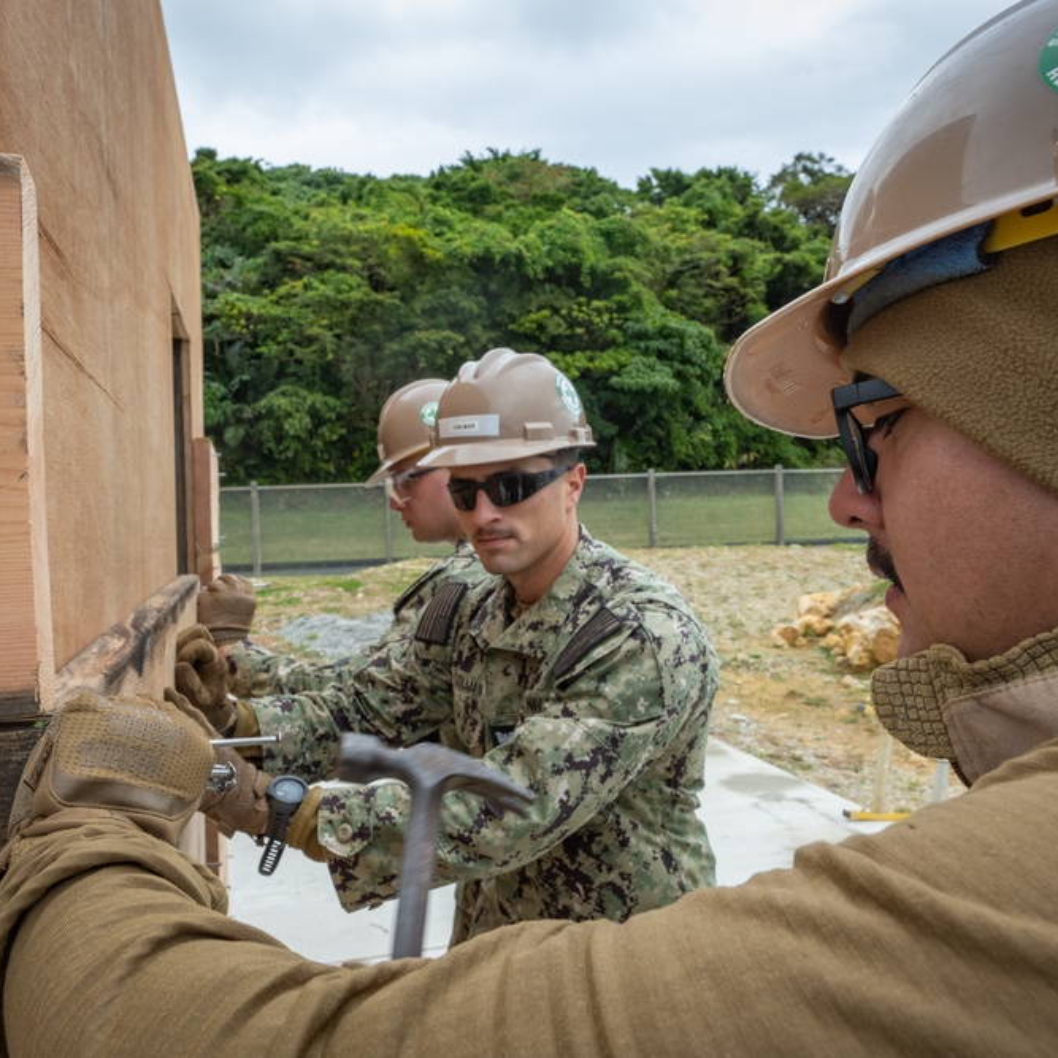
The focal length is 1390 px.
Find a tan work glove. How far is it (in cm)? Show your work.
Pixel: (116, 766)
Edges: (21, 778), (213, 752)
Apparent span = √((213 - 21)² + (778 - 752)²) = 194 px
True span ≈ 13.1 cm
Depth = focal length · true span / apparent span = 1390 · 13.1 / 194 = 93.9 cm
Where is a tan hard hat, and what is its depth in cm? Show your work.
Pixel: (506, 411)
Edges: (435, 425), (581, 398)
Apparent span = √((581 - 435)² + (425 - 398)²) = 148 px
True span ≈ 19.3 cm
Depth = focal length · true span / apparent span = 1390 · 19.3 / 148 = 181.3 cm
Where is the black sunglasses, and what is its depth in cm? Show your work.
Pixel: (502, 487)
Edges: (451, 497), (570, 468)
Apparent span = √((570 - 451)² + (497 - 468)²) = 122 px
True span ≈ 15.2 cm
Depth = focal length · true span / apparent span = 1390 · 15.2 / 122 = 173.2 cm
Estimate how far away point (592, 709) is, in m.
1.444
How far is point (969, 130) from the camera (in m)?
0.854
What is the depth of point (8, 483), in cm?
85.5
